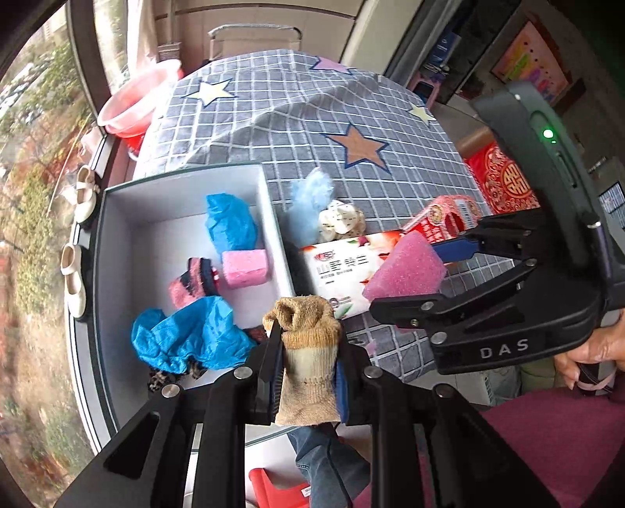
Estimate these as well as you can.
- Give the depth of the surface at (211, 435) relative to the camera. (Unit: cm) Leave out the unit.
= 4.9
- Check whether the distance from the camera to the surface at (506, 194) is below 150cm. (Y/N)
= Y
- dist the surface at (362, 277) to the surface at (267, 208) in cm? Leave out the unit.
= 13.4
